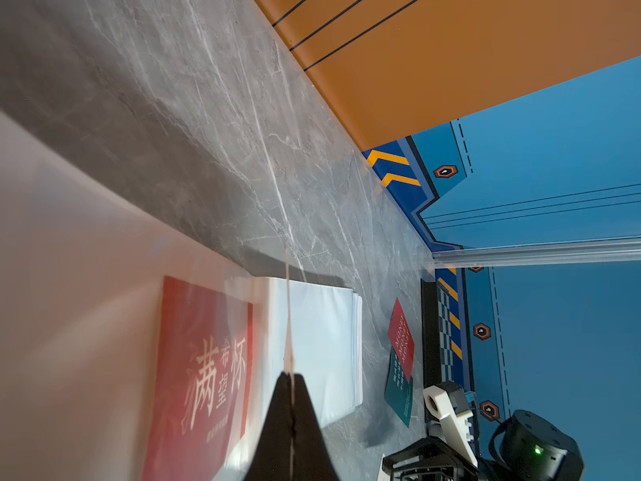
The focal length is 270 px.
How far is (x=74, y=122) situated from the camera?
0.14 meters

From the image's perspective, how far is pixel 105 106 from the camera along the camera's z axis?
6.28 inches

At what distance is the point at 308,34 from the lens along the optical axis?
0.36 m

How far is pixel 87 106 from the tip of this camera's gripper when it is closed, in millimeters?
194

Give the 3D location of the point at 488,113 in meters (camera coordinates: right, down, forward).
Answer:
(0.265, -0.190, 0.459)

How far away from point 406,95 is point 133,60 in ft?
1.26

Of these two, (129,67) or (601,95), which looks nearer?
(129,67)

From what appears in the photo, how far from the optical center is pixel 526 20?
13.36 inches

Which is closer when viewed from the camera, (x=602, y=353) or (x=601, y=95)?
(x=601, y=95)

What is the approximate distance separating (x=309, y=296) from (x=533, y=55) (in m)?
0.41

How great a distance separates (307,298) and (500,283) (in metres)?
0.82

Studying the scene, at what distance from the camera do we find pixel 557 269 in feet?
2.73

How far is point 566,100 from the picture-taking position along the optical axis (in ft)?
1.42

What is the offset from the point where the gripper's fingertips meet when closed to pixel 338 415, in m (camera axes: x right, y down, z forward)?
(0.029, 0.145, 0.231)

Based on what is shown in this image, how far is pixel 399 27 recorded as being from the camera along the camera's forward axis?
349 millimetres

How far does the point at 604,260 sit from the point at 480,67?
700 millimetres

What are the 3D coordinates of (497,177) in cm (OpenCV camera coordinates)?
(36.2, -12.2, 60.0)

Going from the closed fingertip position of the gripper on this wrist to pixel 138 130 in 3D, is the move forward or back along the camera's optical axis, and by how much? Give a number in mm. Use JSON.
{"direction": "forward", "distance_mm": 80}

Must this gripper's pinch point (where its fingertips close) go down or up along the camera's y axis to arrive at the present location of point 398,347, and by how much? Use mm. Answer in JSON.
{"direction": "down", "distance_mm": 150}

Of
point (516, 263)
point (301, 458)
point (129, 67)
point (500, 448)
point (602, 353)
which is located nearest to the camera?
point (301, 458)

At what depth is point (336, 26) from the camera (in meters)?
0.35

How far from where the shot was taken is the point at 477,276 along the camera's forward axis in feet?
3.05

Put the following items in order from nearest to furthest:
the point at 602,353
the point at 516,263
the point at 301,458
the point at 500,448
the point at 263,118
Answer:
1. the point at 301,458
2. the point at 263,118
3. the point at 500,448
4. the point at 602,353
5. the point at 516,263

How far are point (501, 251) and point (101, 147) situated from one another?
3.317ft

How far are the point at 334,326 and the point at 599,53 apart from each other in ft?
1.50

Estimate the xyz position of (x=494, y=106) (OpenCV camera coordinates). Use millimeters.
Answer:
(266, -196, 447)

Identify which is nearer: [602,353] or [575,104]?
[575,104]
